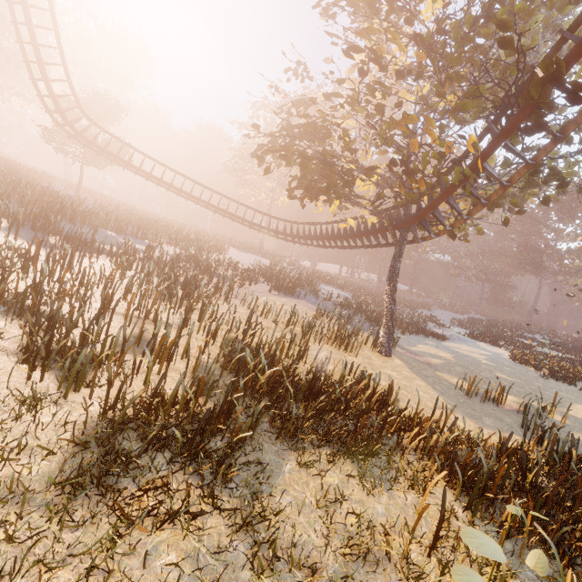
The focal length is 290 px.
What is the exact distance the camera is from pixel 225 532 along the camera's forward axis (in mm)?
4219

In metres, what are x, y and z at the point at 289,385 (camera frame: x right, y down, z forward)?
(-0.03, 2.33, 7.20)

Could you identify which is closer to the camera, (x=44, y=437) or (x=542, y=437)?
(x=44, y=437)

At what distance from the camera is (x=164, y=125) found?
75.2m

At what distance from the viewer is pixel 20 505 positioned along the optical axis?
3490mm

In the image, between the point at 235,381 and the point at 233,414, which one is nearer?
the point at 233,414

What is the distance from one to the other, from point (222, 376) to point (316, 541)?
429 centimetres

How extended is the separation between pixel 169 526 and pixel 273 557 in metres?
1.47

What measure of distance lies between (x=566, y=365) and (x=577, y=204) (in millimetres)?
42420

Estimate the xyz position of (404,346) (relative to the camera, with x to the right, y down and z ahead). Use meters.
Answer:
(7.85, 3.88, 20.17)

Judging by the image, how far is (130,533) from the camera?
3.57 m

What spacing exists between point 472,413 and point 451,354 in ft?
34.7

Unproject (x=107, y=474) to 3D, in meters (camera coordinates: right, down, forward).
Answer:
(-2.57, 2.57, 4.07)

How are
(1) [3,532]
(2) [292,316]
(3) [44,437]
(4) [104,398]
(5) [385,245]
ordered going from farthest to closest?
1. (5) [385,245]
2. (2) [292,316]
3. (4) [104,398]
4. (3) [44,437]
5. (1) [3,532]

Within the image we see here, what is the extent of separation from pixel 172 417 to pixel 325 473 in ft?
10.4

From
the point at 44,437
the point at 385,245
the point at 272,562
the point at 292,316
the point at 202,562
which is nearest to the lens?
the point at 202,562

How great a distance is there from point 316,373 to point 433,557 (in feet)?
14.5

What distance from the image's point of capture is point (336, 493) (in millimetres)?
5750

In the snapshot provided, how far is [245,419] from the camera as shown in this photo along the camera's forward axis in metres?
6.64

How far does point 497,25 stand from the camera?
7254mm

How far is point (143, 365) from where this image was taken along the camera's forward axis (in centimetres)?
712

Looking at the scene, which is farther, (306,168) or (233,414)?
(306,168)

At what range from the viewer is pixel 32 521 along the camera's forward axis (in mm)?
3389
